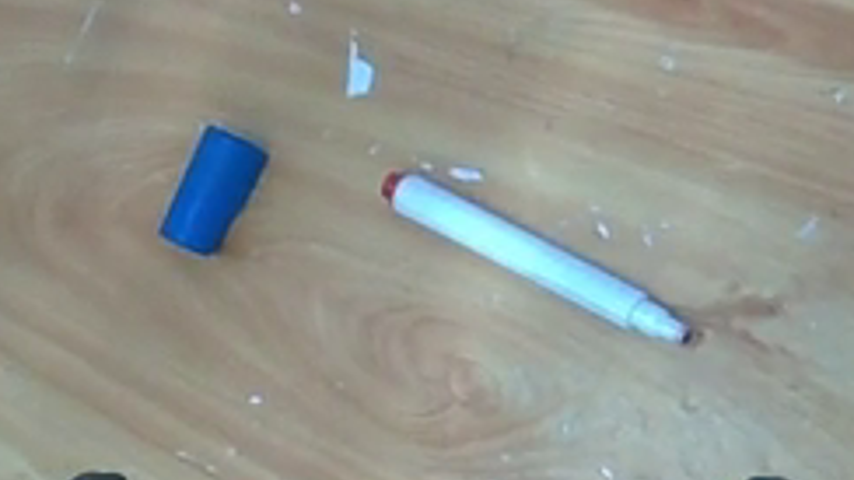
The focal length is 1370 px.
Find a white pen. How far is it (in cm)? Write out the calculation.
Pixel: (463, 222)
Edges: (385, 182), (691, 338)
Apparent size = sqrt((691 - 385)^2 + (338 - 182)^2) = 343 px
Real size ≈ 8.2 cm
Distance = focal length * real size / apparent size = 1370 * 8.2 / 343 = 32.8 cm
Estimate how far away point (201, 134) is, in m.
0.36
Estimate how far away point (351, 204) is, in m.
0.34
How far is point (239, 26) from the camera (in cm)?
36.3
